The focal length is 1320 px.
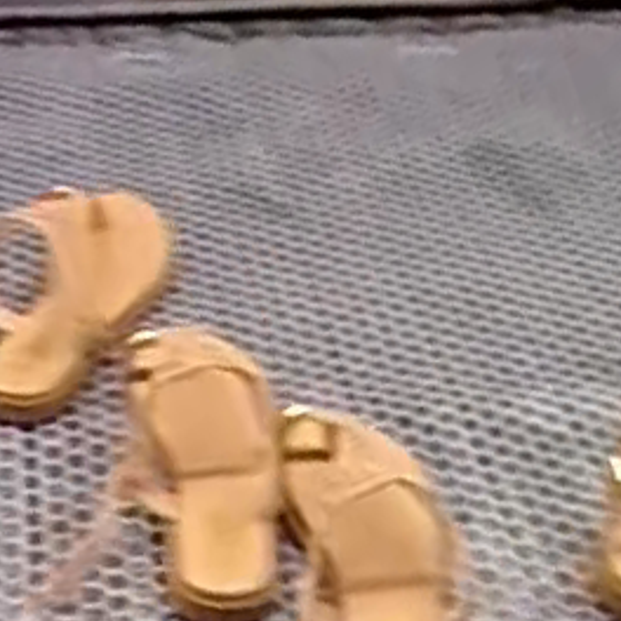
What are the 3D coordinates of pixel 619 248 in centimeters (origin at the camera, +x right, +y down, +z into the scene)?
(22.9, -4.6, 99.2)

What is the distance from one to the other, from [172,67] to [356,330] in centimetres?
44.8

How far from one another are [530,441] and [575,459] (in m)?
0.03

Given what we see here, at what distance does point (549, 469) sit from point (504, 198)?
301 mm

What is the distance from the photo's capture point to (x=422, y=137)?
111.1 centimetres

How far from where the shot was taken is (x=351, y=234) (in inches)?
38.19

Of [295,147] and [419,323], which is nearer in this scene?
[419,323]

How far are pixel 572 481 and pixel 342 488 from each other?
18.5 cm

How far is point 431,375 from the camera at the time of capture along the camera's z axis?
0.85 metres

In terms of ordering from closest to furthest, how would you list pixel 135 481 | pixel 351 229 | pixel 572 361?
pixel 135 481 < pixel 572 361 < pixel 351 229

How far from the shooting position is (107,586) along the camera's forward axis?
67.3 cm

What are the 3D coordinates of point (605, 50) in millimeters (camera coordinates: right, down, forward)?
(288, -253, 1322)

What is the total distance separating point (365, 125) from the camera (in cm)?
113.2

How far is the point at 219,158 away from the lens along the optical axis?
107.5 centimetres

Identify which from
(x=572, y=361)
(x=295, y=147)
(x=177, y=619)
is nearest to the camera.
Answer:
(x=177, y=619)

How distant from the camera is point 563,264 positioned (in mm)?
975

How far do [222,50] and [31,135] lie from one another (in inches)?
8.74

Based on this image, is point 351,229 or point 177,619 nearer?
point 177,619

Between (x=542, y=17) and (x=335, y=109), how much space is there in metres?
0.30

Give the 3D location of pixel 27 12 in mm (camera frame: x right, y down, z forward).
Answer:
(-271, -284, 1280)

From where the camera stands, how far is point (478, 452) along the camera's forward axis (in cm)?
79.0

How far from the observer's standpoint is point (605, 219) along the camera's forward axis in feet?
3.33

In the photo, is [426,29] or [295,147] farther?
[426,29]
